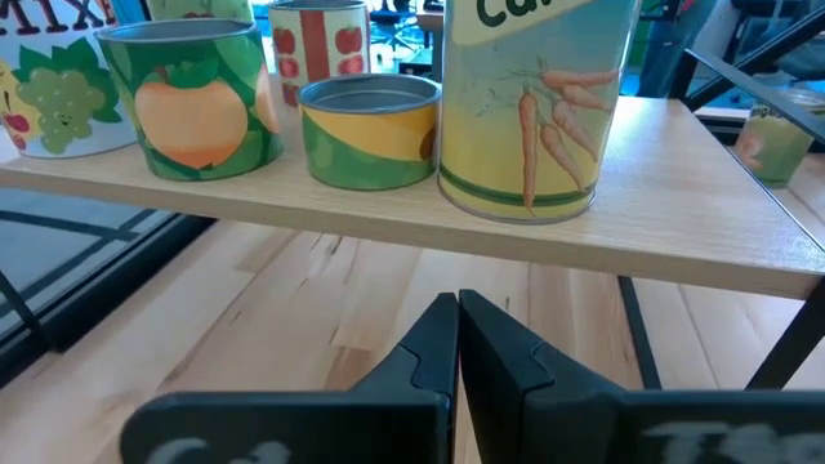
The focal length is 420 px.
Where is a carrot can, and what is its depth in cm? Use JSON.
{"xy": [534, 52], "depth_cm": 12.1}
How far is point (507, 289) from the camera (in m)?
0.333
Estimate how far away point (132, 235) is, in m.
0.359
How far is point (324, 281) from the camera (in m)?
0.339
